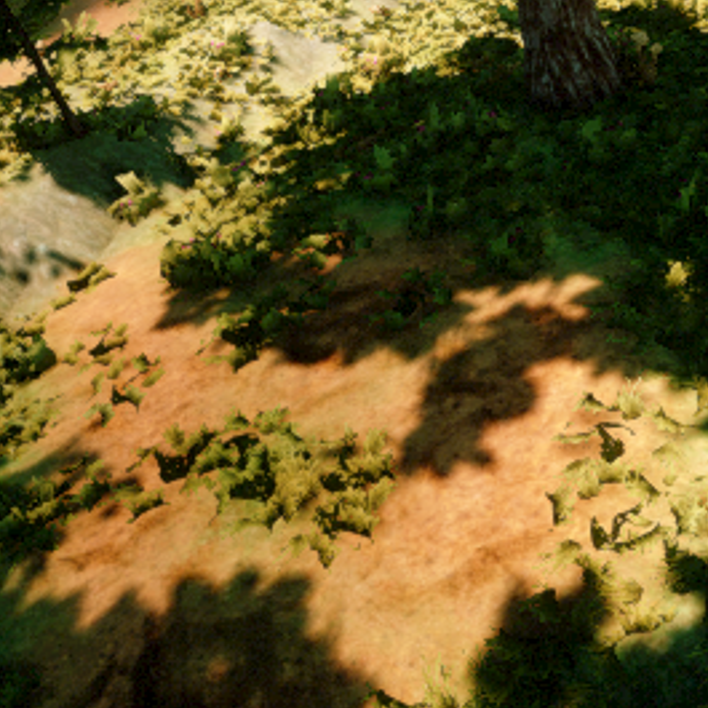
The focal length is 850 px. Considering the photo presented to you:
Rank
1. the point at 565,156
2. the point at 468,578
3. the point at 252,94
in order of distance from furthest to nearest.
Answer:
the point at 252,94 → the point at 565,156 → the point at 468,578

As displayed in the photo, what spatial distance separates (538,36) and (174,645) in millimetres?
7279

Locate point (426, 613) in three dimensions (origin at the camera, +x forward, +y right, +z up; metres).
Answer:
(4.76, 0.38, -1.37)

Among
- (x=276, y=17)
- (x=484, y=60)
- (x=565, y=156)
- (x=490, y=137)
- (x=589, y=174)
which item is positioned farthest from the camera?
(x=276, y=17)

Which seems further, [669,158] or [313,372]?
[669,158]

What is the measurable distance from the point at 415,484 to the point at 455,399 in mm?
763

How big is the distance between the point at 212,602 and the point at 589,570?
222 centimetres

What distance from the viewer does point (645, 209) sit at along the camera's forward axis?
7075 mm

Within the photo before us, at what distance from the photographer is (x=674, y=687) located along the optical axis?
12.4 ft

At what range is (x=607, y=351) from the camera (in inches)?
225

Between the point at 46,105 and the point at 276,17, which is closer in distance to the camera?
the point at 46,105

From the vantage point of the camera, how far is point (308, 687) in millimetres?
4610

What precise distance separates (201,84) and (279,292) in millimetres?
5770

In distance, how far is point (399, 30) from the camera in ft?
48.1

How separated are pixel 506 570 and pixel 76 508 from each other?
11.0 ft

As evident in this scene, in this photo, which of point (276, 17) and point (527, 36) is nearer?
point (527, 36)

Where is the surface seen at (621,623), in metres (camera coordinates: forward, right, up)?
(4.17, 1.23, -1.23)

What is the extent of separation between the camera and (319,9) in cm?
1547

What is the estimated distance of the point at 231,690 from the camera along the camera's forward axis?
4754 mm

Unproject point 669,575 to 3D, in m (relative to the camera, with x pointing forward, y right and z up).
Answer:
(4.25, 1.49, -1.03)

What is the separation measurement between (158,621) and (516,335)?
3090 millimetres

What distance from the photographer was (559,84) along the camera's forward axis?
370 inches

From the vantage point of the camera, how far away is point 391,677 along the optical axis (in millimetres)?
4519
